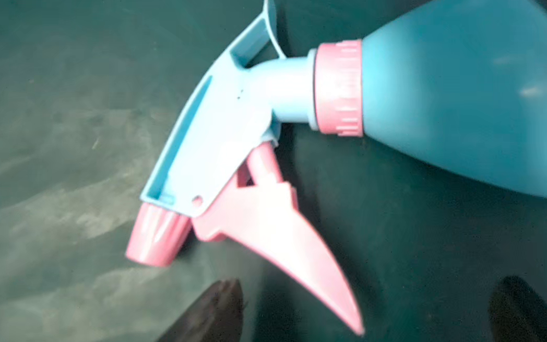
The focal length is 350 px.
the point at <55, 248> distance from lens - 134 mm
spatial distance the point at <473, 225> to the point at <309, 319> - 71 mm
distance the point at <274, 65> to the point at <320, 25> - 37 mm
